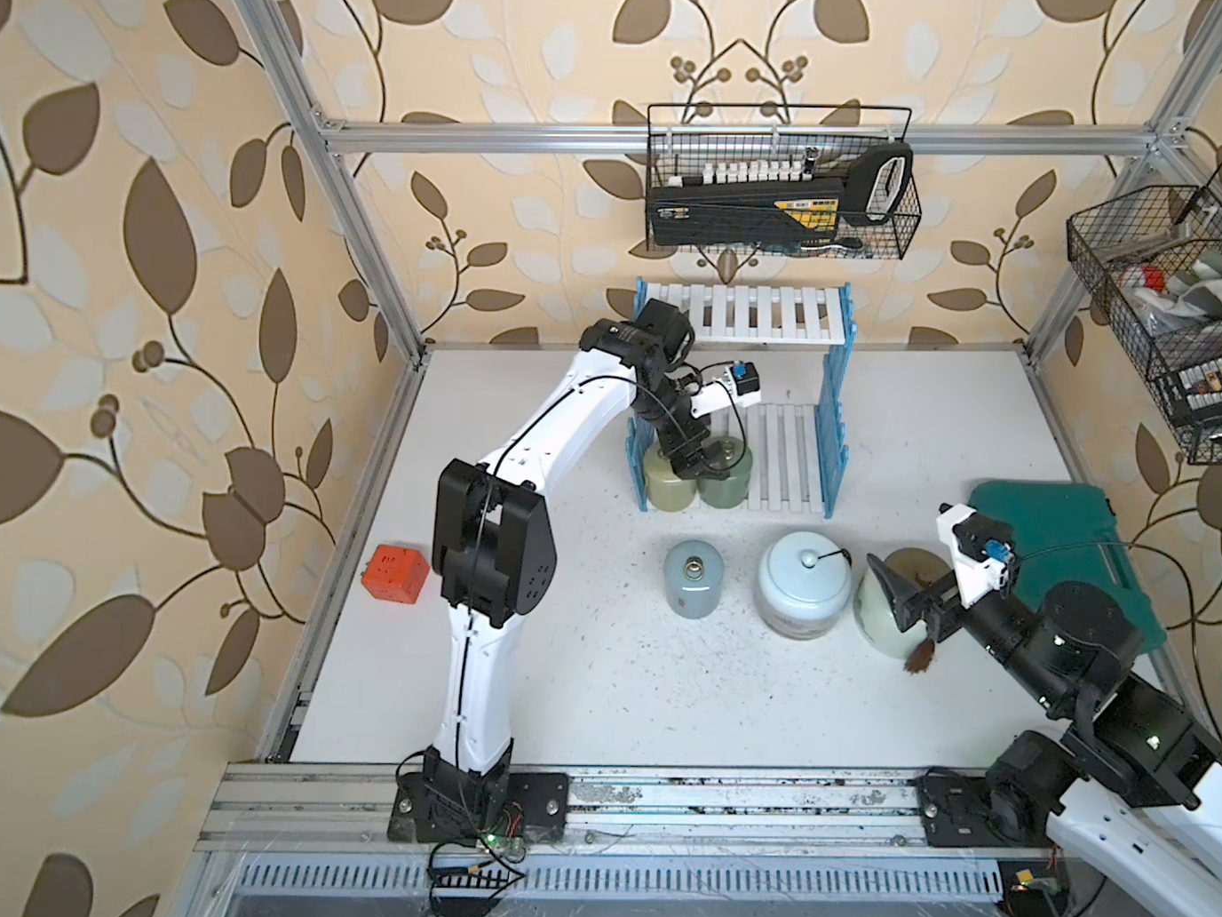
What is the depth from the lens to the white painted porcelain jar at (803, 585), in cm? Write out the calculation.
Real size ≈ 12.0 cm
Edge pixels: (755, 585), (851, 585)
Size in pixels = 851 − 755 = 96 px
Focal length ≈ 650 px
Depth = focal length × real size / size in pixels = 650 × 12.0 / 96 = 81.2 cm
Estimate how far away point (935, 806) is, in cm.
75.0
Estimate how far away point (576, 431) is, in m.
0.594
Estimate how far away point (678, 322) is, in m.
0.772
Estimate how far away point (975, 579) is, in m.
0.596
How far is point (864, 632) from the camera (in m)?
0.875
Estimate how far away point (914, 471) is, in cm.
105.9
